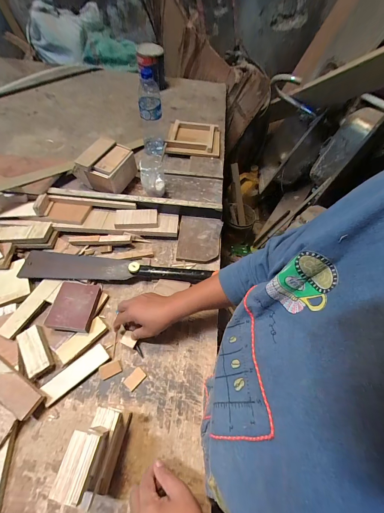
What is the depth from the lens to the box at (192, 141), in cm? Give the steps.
Opposite edges: (166, 141), (220, 148)
Real span across the view ≈ 19.3 cm
Span in pixels = √((220 - 166)² + (148 - 141)²) = 54 px
Focal length ≈ 240 px
Distance from the camera = focal length × real span / span in pixels = 240 × 19.3 / 54 = 85.8 cm
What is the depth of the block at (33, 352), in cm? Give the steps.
Opposite edges: (26, 329), (43, 375)
Real span across the view ≈ 9.5 cm
Span in pixels = √((43 - 26)² + (375 - 329)²) = 49 px
Distance from the camera = focal length × real span / span in pixels = 240 × 9.5 / 49 = 46.5 cm
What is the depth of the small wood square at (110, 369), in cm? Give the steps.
Opposite edges: (99, 374), (121, 364)
Real span across the view ≈ 4.8 cm
Span in pixels = √((121 - 99)² + (374 - 364)²) = 24 px
Distance from the camera = focal length × real span / span in pixels = 240 × 4.8 / 24 = 48.0 cm
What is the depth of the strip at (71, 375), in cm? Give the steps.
Opposite edges: (45, 396), (105, 350)
Real span across the view ≈ 14.7 cm
Span in pixels = √((105 - 45)² + (396 - 350)²) = 76 px
Distance from the camera = focal length × real span / span in pixels = 240 × 14.7 / 76 = 46.4 cm
